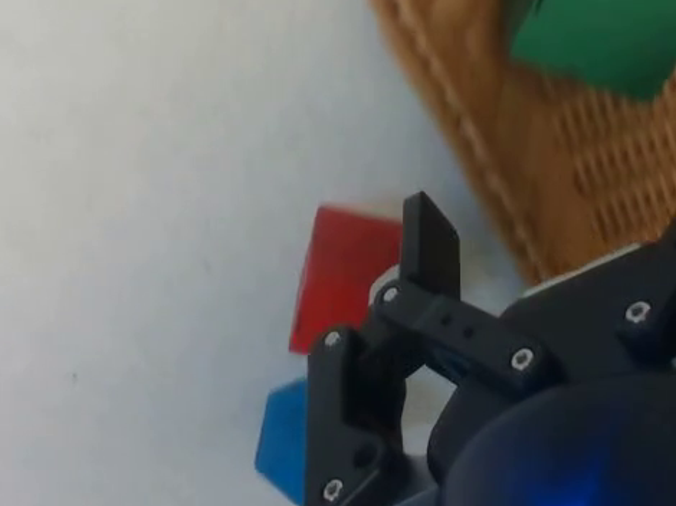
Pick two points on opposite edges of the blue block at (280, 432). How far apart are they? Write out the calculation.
Physical size ≈ 5.3 cm
Endpoints: (279, 488), (282, 388)
Size in the image = sqrt((282 - 279)^2 + (488 - 388)^2) = 100 px
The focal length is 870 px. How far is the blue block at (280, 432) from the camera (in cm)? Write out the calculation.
Distance from the camera = focal length * physical size / size in the image = 870 * 5.3 / 100 = 46.1 cm
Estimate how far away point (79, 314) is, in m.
0.434
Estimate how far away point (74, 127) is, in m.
0.363
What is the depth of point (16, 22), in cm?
33.2
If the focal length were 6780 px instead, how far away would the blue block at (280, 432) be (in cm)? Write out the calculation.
Distance from the camera = focal length * physical size / size in the image = 6780 * 5.3 / 100 = 359.3 cm
